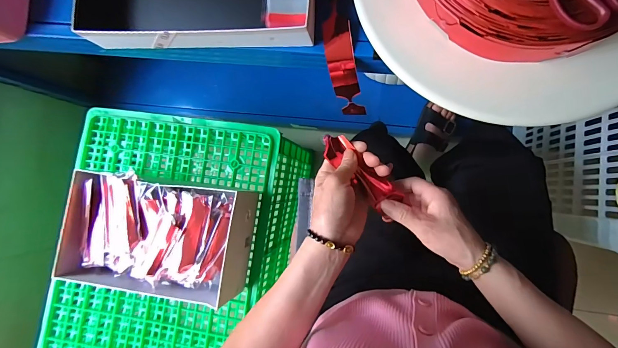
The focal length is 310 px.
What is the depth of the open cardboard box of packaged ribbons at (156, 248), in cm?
60.2
